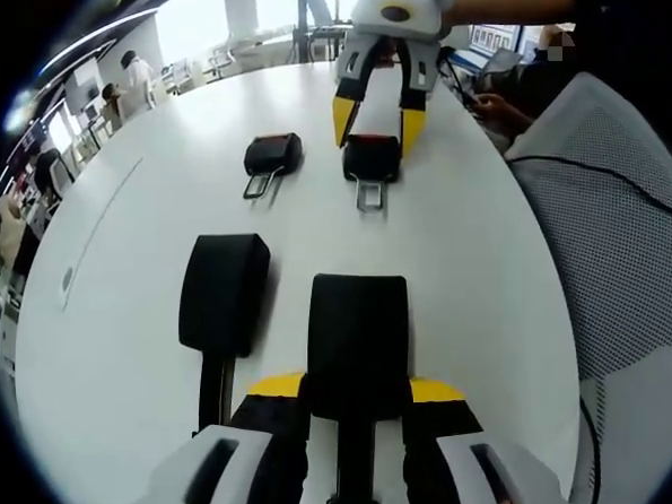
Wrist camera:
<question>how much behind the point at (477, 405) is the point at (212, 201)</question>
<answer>by 3.8 inches</answer>
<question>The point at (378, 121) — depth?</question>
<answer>The camera is 10.5 inches from the point at (378, 121).</answer>
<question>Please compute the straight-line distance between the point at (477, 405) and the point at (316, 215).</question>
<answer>Roughly 6.9 inches.</answer>
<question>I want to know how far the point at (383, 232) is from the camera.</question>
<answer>Somewhere near 6.8 inches.</answer>
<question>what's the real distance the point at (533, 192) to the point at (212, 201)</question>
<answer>The distance is about 13.0 inches.</answer>
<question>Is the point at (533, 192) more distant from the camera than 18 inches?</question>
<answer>no</answer>
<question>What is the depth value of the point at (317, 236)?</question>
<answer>Its depth is about 6.8 inches.</answer>
